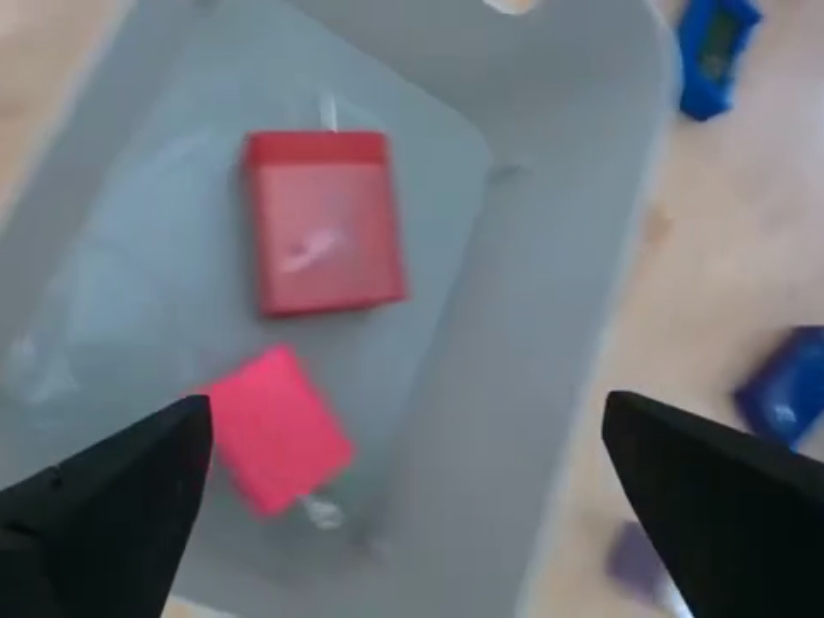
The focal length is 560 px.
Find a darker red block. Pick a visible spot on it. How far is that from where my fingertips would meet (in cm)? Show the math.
Where the fingertips would meet: at (406, 412), depth ≈ 11.0 cm
Darker red block: at (323, 218), depth ≈ 17.2 cm
Forward = object depth − fingertip depth = 17.2 − 11.0 = 6.2 cm
Right of the fingertips ≈ -2.0 cm
Down from the fingertips ≈ -4.9 cm
Distance = √(forward² + right² + down²) = √(6.2² + (-2.0)² + (-4.9)²) = 8.2 cm
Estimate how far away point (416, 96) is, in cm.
21.4
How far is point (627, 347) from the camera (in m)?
0.246
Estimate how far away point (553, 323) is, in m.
0.155
